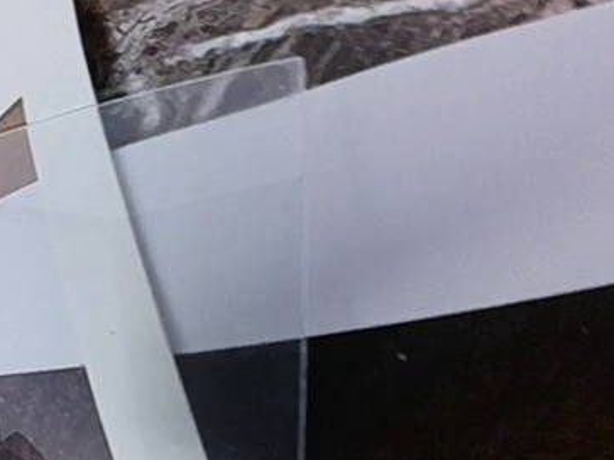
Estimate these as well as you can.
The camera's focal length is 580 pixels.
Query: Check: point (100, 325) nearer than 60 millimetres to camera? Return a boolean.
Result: False
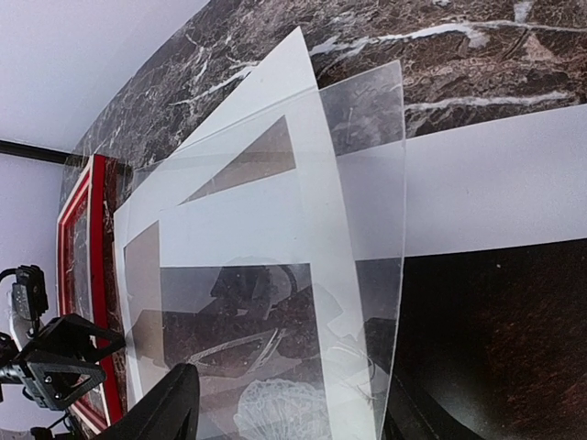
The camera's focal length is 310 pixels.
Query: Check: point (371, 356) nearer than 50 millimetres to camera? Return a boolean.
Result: False
